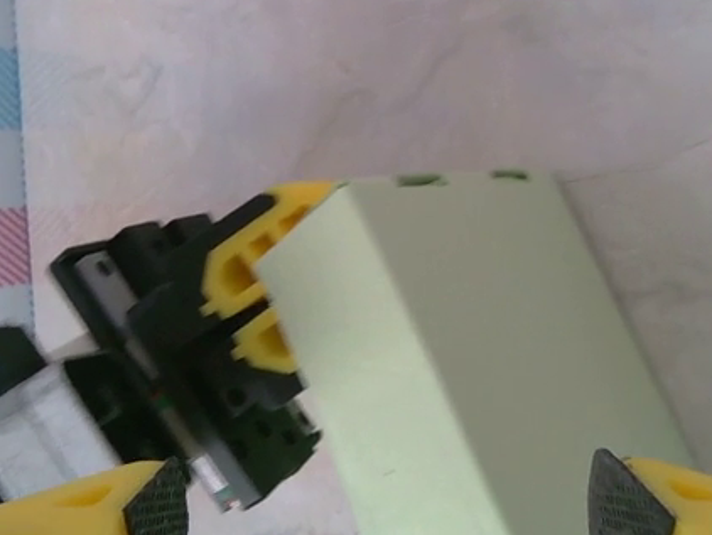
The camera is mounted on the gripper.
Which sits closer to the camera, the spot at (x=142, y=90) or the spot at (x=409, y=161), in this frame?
spot at (x=409, y=161)
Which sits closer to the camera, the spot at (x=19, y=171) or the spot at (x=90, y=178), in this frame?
spot at (x=90, y=178)
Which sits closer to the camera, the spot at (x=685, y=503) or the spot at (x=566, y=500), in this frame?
spot at (x=685, y=503)
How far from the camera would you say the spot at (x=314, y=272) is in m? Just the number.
0.168
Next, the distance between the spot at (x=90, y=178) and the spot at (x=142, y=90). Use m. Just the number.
0.125
